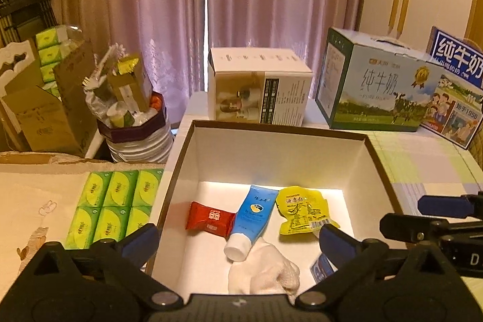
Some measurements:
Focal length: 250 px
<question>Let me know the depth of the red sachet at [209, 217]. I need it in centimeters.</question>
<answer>Depth: 31.8 cm.</answer>
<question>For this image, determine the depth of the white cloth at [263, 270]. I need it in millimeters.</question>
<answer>Close to 246 mm.</answer>
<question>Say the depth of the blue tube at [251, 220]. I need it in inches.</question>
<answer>The depth is 12.7 in.</answer>
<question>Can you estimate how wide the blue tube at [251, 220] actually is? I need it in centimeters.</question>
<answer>I'd estimate 4.0 cm.</answer>
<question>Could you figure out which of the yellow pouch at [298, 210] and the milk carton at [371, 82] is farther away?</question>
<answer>It would be the milk carton.</answer>
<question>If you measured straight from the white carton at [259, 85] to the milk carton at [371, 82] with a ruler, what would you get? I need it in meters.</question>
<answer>Looks like 0.236 m.</answer>
